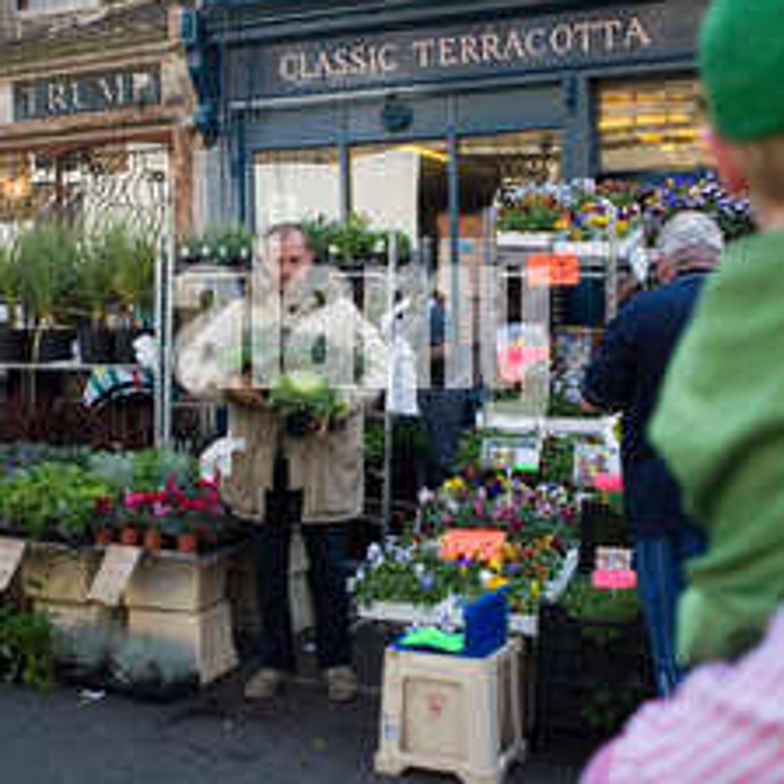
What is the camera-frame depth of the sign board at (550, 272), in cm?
699.6
